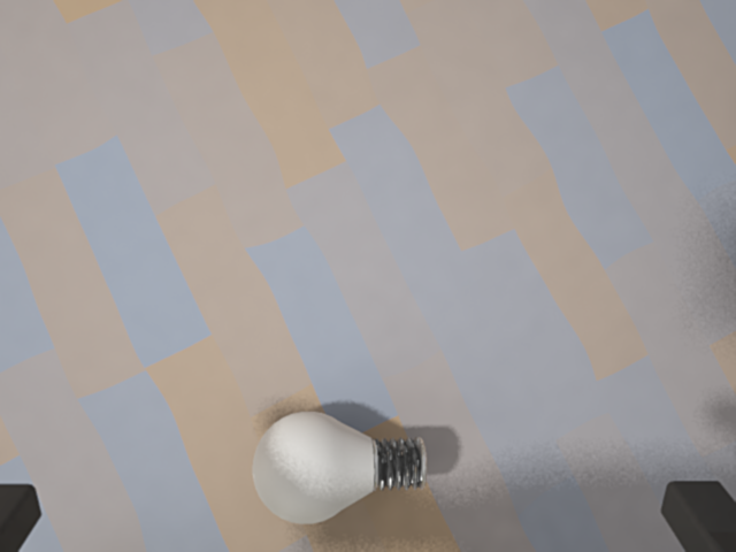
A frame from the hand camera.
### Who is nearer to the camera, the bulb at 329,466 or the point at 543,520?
That's the bulb at 329,466.

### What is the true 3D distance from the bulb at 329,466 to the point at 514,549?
I get 0.069m.

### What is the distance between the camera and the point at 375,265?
The point at 375,265 sits about 0.185m away.

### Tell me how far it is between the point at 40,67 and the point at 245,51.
Around 0.061m, point to point.

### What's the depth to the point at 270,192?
Roughly 0.185m.

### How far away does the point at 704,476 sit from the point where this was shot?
Around 0.188m.

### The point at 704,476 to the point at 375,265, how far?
Straight line: 0.121m.

